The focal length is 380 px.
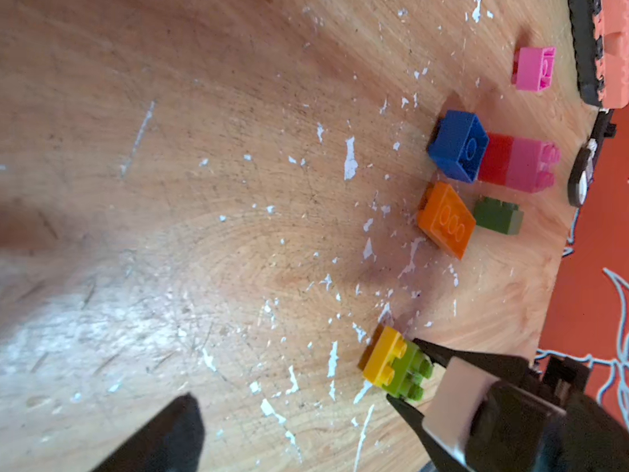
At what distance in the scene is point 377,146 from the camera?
195 millimetres

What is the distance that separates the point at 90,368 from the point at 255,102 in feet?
0.308

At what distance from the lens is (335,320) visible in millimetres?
212

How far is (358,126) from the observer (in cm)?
18.0

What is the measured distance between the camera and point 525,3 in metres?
0.269

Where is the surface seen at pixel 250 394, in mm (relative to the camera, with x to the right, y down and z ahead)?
(-26, 64, 184)

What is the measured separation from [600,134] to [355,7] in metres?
0.619

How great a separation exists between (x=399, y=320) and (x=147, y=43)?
0.209m

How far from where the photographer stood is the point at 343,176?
0.603 feet

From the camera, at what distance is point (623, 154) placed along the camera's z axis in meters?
0.635

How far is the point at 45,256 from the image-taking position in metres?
0.116

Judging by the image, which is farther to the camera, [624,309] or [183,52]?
[624,309]

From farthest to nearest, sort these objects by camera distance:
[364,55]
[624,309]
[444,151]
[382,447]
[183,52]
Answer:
1. [624,309]
2. [382,447]
3. [444,151]
4. [364,55]
5. [183,52]

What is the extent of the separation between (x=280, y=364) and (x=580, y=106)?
20.87 inches

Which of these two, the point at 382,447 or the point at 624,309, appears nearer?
the point at 382,447

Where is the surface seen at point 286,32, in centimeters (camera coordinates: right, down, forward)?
(-1.0, -7.1, 14.1)

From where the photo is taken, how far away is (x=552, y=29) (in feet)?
1.067

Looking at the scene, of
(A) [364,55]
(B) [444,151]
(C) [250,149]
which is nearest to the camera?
(C) [250,149]

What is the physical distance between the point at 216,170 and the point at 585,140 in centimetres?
62.5

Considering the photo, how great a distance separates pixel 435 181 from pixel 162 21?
0.183 meters

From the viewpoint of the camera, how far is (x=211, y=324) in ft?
0.519

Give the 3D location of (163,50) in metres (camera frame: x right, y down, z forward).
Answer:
(-0.043, -0.051, 0.117)

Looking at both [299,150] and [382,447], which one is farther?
[382,447]
